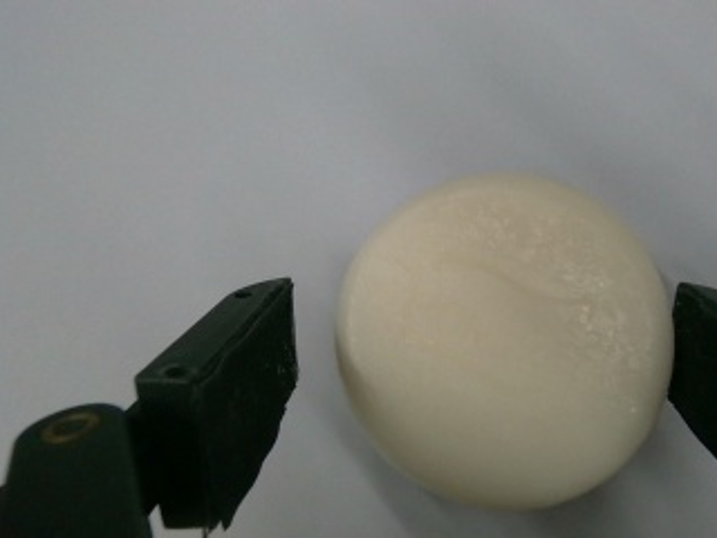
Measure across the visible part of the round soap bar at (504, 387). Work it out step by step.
Real size ~ 6.4 cm
Edge pixels: (504, 178), (504, 507)
Size in pixels = 507 - 178 = 329 px
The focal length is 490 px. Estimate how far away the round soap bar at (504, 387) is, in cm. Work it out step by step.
Distance from the camera = focal length * real size / size in pixels = 490 * 6.4 / 329 = 9.5 cm
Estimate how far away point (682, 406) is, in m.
0.088
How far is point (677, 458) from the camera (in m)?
0.111
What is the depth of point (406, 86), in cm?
14.1
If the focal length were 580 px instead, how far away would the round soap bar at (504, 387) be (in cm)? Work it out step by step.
Distance from the camera = focal length * real size / size in pixels = 580 * 6.4 / 329 = 11.3 cm
